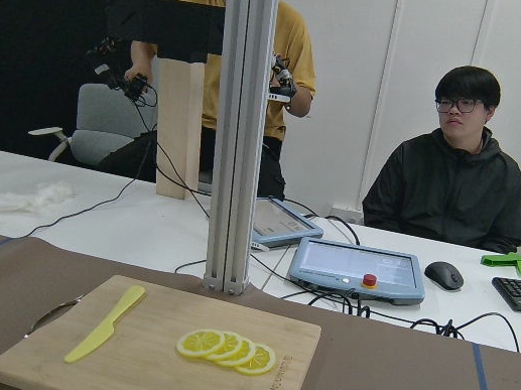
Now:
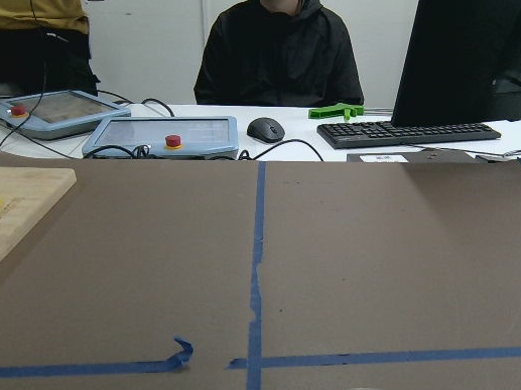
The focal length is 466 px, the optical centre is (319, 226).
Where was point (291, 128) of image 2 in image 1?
[467, 275]
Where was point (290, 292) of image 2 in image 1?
out of view
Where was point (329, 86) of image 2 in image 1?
[495, 223]
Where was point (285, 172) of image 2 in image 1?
[500, 364]
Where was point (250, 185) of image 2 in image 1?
[472, 376]
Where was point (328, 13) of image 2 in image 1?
[506, 157]
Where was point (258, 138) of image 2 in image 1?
[437, 282]
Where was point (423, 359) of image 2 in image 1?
out of view
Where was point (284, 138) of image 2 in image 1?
[461, 286]
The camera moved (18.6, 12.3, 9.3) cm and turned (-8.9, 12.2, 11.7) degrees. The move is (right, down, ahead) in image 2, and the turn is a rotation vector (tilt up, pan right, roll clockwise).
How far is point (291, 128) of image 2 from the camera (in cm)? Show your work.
Same point in image 1: (467, 275)
Lens distortion: small
Corrected for the turn = (467, 275) rotated by (8.9, -12.2, -11.7) degrees = (363, 182)
Shift in x = 363 - 291 = 72 px
Pixels from centre = 363 - 319 = 44 px
Depth = (focal length * move right - pixels from centre * move ahead) / shift = (466 * 18.6 - 44 * 9.3) / 72 = (8667.6 - 409.2) / 72 = 8258.4 / 72 = 114.7 cm
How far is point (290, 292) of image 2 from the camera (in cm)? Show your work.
Same point in image 1: out of view, so can't triangulate
Estimated depth ~ 41.4 cm
